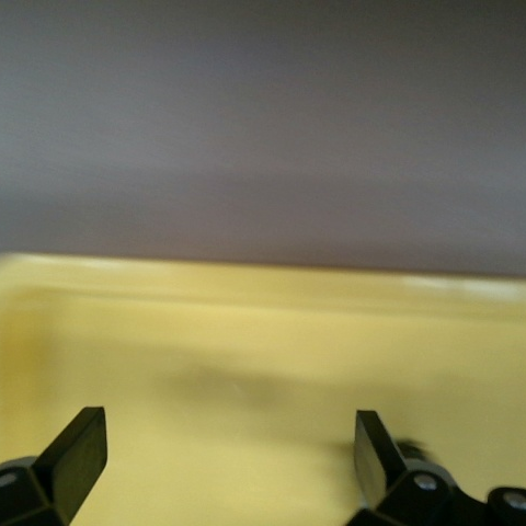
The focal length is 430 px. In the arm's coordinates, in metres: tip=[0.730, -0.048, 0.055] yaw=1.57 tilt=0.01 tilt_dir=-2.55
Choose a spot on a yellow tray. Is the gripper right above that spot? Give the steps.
Yellow tray: at (231, 373)
Spot straight below the gripper: (241, 368)
Offset right in the image: about -0.005 m
Offset up in the image: about -0.003 m
Image right, in the arm's axes = (cos(yaw), sin(yaw)) = (cos(1.57), sin(1.57)) = (0.001, 1.000)
Image up, in the arm's axes = (-sin(yaw), cos(yaw)) = (-1.000, 0.001)
Move = offset right * image right + offset up * image up = -0.005 * (0.001, 1.000) + (-0.003) * (-1.000, 0.001) = (0.003, -0.005) m
Goal = tip + move = (0.730, -0.048) + (0.003, -0.005) = (0.733, -0.053) m
Distance to move = sqrt(0.003^2 + (-0.005)^2) = 0.006 m
Lined up (within 0.02 m)? 0.006 < 0.02, so yes
